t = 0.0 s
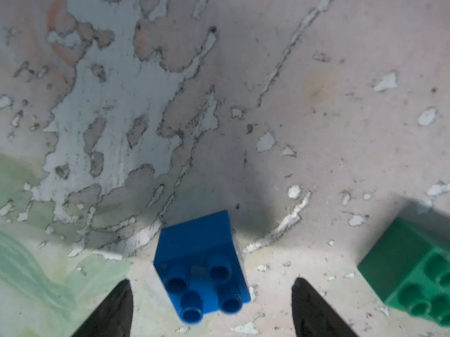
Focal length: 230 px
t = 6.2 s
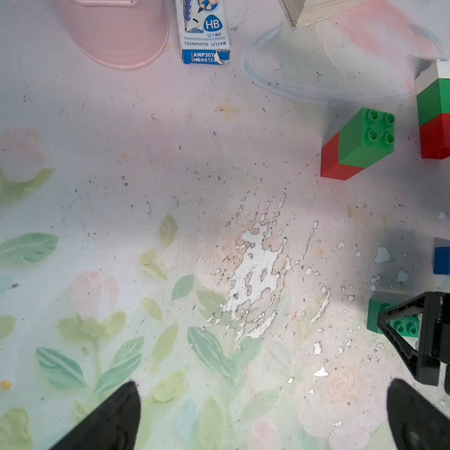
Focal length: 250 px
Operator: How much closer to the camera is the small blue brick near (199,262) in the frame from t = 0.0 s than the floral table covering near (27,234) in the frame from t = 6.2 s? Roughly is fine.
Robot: 133 millimeters.
